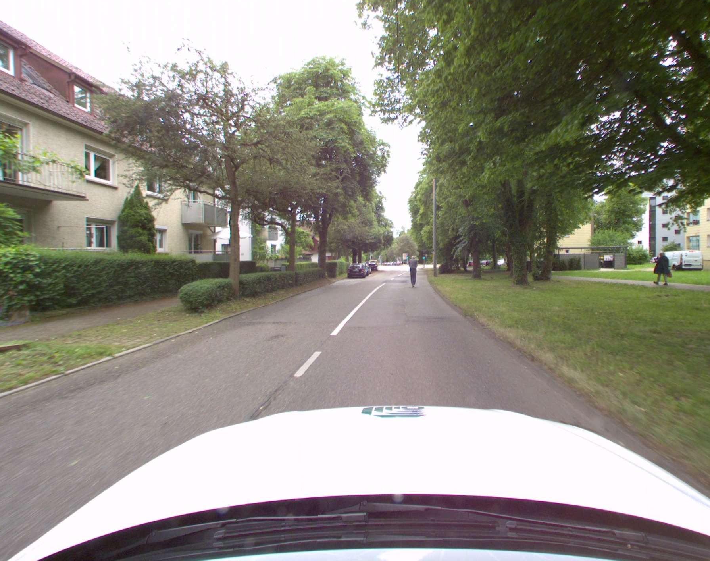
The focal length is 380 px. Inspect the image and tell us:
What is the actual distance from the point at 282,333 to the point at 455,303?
661 centimetres

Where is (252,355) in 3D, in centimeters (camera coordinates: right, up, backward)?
(-169, -122, -673)

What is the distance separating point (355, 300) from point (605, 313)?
8.80 meters

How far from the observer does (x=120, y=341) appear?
809 cm

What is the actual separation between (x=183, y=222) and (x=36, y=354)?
61.3 ft

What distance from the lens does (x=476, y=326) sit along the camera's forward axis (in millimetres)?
8752

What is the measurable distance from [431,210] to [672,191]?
3475 cm

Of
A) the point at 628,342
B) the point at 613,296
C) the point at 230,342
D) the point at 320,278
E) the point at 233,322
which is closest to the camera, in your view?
the point at 628,342

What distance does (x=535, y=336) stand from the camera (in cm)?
672

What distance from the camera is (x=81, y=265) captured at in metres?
12.0

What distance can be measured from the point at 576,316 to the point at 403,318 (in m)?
4.40

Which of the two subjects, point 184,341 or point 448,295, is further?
point 448,295

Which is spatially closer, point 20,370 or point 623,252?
point 20,370

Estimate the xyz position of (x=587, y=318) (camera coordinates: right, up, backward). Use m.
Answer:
(5.74, -0.91, -9.04)

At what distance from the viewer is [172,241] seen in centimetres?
2272

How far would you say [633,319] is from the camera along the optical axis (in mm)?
8927

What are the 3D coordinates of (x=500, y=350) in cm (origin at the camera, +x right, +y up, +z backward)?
(260, -121, -667)

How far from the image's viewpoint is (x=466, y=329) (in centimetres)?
869

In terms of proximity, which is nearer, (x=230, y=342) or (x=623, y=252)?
(x=230, y=342)

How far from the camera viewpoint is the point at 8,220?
36.2 feet

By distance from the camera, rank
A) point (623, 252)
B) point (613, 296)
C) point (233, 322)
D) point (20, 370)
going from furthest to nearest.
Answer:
point (623, 252), point (613, 296), point (233, 322), point (20, 370)

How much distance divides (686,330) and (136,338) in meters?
11.2

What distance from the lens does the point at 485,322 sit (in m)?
8.82
